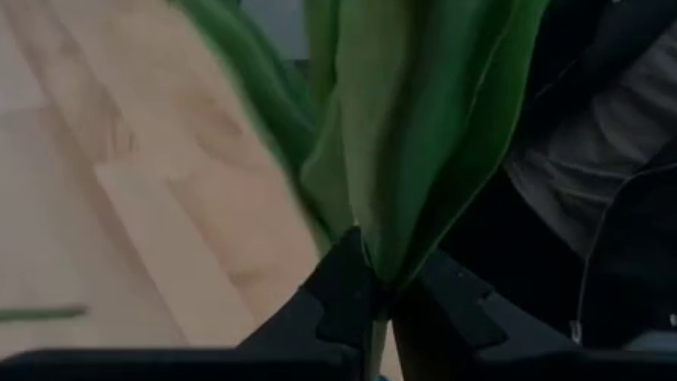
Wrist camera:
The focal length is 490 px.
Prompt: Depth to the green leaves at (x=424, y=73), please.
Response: Close to 0.073 metres.

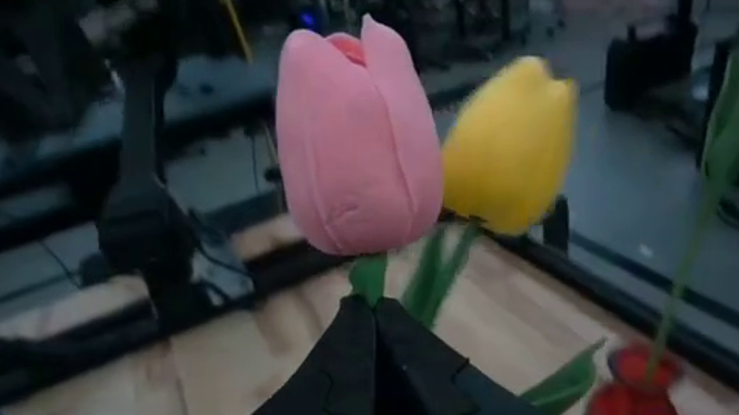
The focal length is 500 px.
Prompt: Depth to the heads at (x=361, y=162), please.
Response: Close to 0.094 metres.

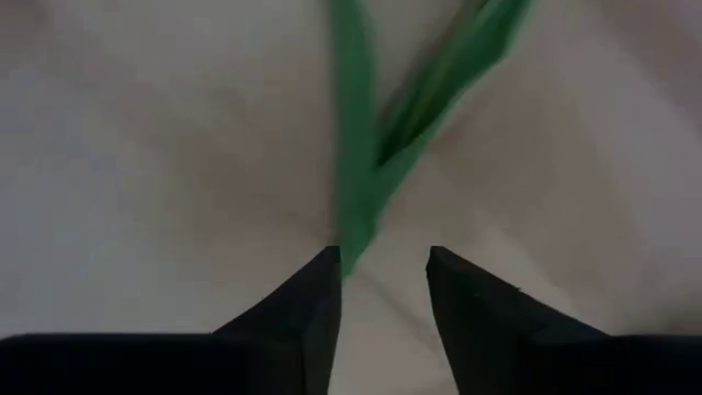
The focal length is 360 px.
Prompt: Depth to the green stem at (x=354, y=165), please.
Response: Close to 0.122 metres.

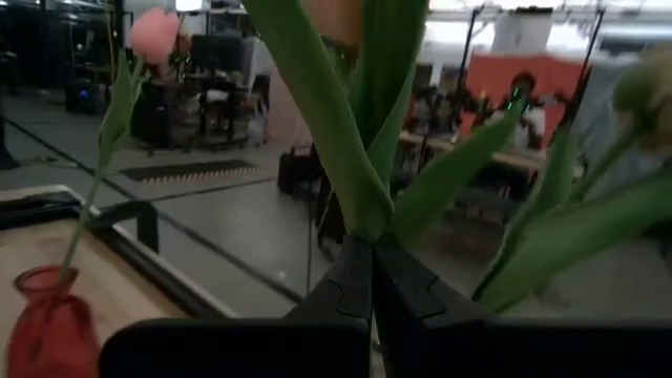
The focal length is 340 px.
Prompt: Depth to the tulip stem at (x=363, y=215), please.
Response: Close to 0.112 metres.

